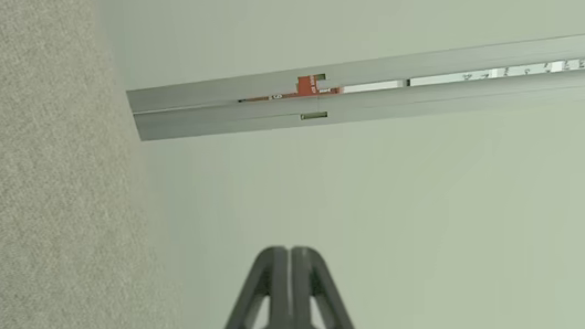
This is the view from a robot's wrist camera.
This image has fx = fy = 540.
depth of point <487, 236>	0.777 m
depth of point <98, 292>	0.298 m
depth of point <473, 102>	0.702 m
